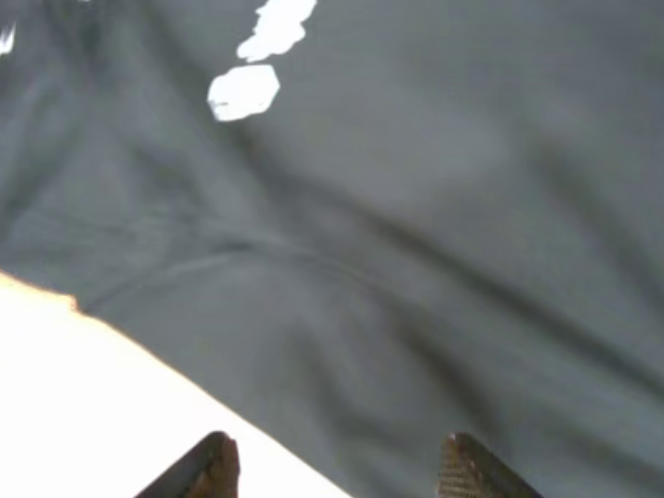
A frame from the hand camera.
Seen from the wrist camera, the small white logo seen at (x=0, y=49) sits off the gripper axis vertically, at 6.9 cm up.
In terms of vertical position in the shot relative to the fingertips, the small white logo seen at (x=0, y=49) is further up.
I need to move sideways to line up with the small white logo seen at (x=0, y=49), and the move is 20.3 cm to the left.
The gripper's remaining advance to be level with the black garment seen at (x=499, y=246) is 13.6 cm.
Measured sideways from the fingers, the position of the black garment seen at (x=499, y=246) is 7.1 cm to the right.
